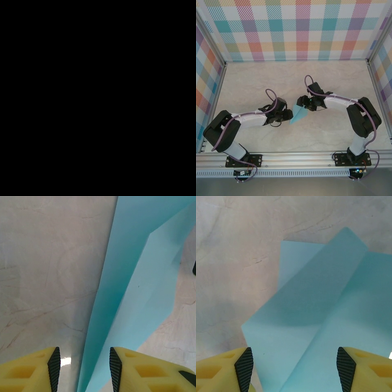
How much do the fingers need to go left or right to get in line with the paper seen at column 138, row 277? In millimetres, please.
Estimate: 47 mm right.
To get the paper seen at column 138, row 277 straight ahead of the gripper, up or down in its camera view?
Up, as the camera sees it.
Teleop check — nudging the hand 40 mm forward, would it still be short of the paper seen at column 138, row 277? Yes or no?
Yes
